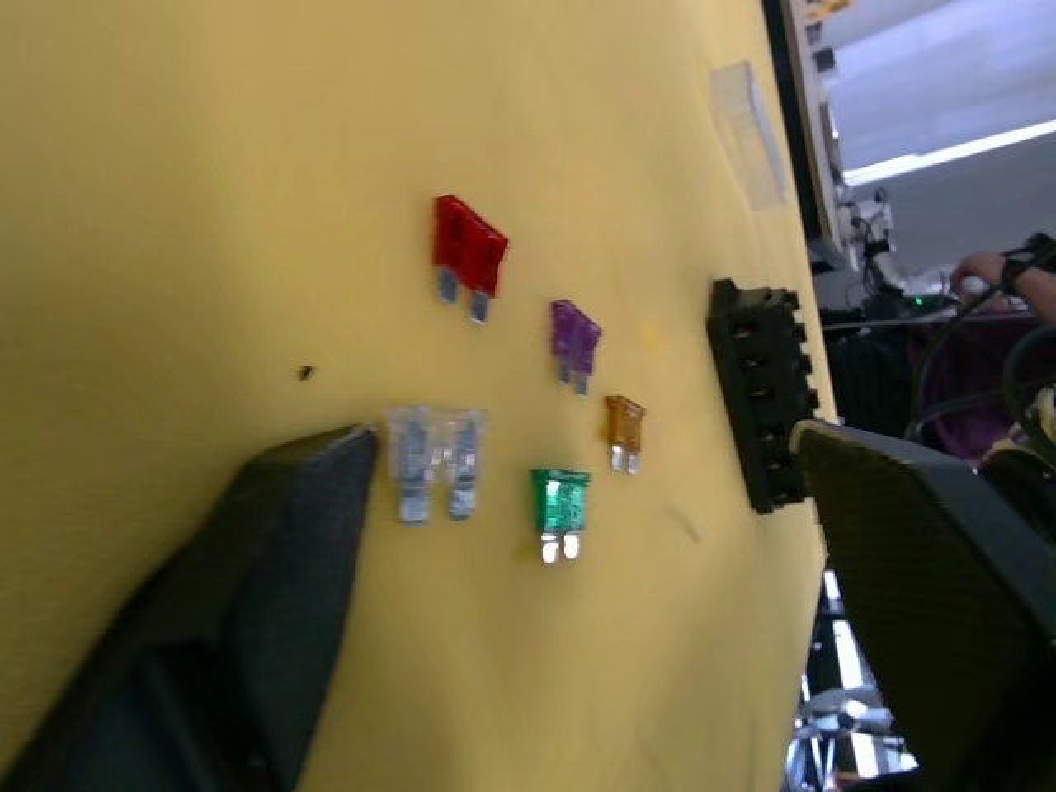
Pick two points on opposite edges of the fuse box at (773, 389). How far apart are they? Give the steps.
Real size ≈ 3.6 cm
Edge pixels: (725, 400), (807, 382)
Size in the image = √((807 - 725)² + (400 - 382)²) = 84 px
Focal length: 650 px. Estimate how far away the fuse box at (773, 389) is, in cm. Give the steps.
Distance from the camera = focal length × real size / size in the image = 650 × 3.6 / 84 = 27.9 cm
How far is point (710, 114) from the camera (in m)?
0.356
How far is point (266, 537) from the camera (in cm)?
6.3
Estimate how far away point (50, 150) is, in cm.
6.8
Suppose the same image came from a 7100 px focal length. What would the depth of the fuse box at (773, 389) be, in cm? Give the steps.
Distance from the camera = focal length × real size / size in the image = 7100 × 3.6 / 84 = 304.3 cm
